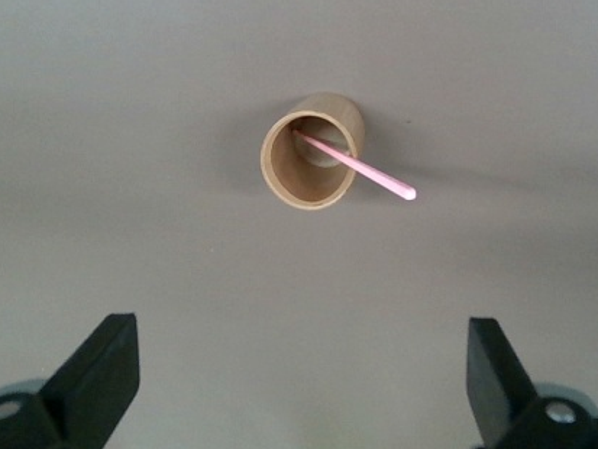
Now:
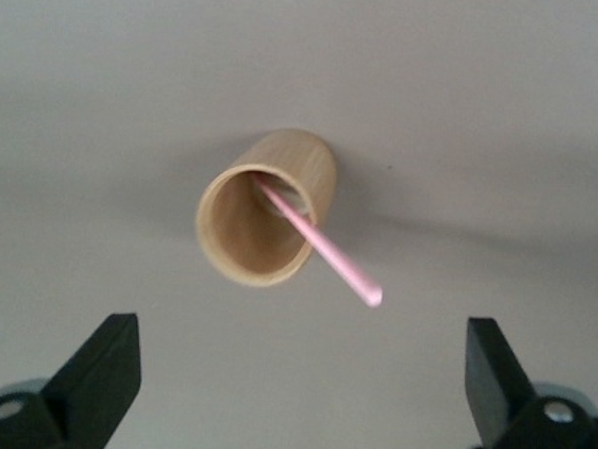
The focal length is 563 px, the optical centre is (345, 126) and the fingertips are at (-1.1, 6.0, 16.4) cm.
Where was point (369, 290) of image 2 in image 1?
[405, 189]
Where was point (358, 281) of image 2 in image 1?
[394, 185]
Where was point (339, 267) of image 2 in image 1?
[379, 178]
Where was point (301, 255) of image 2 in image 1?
[343, 187]
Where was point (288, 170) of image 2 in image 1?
[332, 115]
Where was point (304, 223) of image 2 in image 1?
[346, 156]
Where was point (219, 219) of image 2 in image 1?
[275, 160]
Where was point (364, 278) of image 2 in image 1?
[399, 183]
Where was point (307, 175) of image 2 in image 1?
[346, 121]
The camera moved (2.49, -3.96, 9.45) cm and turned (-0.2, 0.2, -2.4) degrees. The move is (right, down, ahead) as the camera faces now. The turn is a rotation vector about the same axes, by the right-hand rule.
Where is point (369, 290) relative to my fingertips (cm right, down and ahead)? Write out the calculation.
Same point in image 1: (405, 189)
Lens distortion: small
Corrected for the turn = (405, 189) rotated by (0.2, -0.2, 2.4) degrees = (400, 189)
Parallax in y = 189 − 290 = -101 px
Pixels from centre = 189 − 126 = 63 px
Depth = (focal length × move down − pixels from centre × move ahead) ÷ parallax = (563 × (-3.96) − 63 × 9.45) ÷ (-101) = (-2229.48 − 595.35) ÷ (-101) = -2824.83 ÷ (-101) = 28.0 cm
Right of the camera = (x − centre x) × depth ÷ focal length = (369 − 345) × 28.0 ÷ 563 = 1.2 cm
Down from the camera = (y − centre y) × depth ÷ focal length = (290 − 126) × 28.0 ÷ 563 = 8.2 cm
From the fingertips = (right, down, depth) − fingertips = (1.2, 8.2, 28.0) − (-1.1, 6.0, 16.4) = (2.3, 2.2, 11.6) cm
Would the fingertips close on that exact spot? no
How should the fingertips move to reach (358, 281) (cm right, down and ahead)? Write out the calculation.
Same point in image 1: (394, 185)
Lens distortion: small
Corrected for the turn = (394, 185) rotated by (0.2, -0.2, 2.4) degrees = (390, 185)
Parallax in y = 185 − 281 = -96 px
Pixels from centre = 185 − 126 = 59 px
Depth = (focal length × move down − pixels from centre × move ahead) ÷ parallax = (563 × (-3.96) − 59 × 9.45) ÷ (-96) = (-2229.48 − 557.55) ÷ (-96) = -2787.03 ÷ (-96) = 29.0 cm
Right of the camera = (x − centre x) × depth ÷ focal length = (358 − 345) × 29.0 ÷ 563 = 0.7 cm
Down from the camera = (y − centre y) × depth ÷ focal length = (281 − 126) × 29.0 ÷ 563 = 8.0 cm
From the fingertips = (right, down, depth) − fingertips = (0.7, 8.0, 29.0) − (-1.1, 6.0, 16.4) = (1.8, 2.0, 12.6) cm
Would the fingertips close on that exact spot? no
